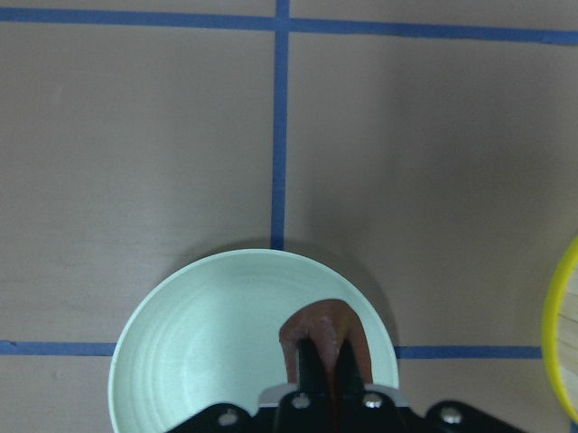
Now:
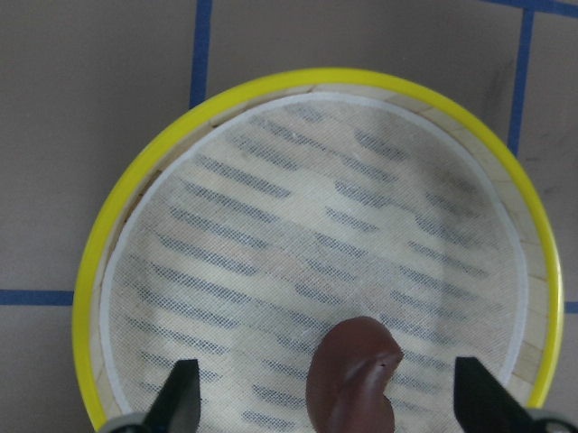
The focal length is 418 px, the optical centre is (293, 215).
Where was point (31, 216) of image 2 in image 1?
[468, 284]
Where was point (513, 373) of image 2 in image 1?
out of view
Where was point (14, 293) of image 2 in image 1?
[454, 350]
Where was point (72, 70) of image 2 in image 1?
[501, 161]
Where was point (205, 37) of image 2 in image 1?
out of view
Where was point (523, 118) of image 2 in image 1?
out of view
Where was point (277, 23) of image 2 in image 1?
out of view
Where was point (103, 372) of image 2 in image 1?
out of view
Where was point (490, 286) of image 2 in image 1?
out of view
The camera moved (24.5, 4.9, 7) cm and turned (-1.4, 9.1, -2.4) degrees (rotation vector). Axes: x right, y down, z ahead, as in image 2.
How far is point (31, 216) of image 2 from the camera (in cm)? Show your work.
Match in image 1: (468, 284)
Lens distortion: small
With the camera's turn undone = (468, 284) rotated by (1.4, -9.1, 2.4) degrees = (391, 276)
Shift in x = 391 - 31 = 360 px
Pixels from centre = 391 - 293 = 98 px
Depth = (focal length * move right - pixels from centre * move ahead) / shift = (418 * 24.5 - 98 * 7) / 360 = (10241 - 686) / 360 = 9555 / 360 = 26.5 cm
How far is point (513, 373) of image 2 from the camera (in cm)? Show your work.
Match in image 1: out of view, so can't triangulate
Estimated depth ≈ 21.9 cm
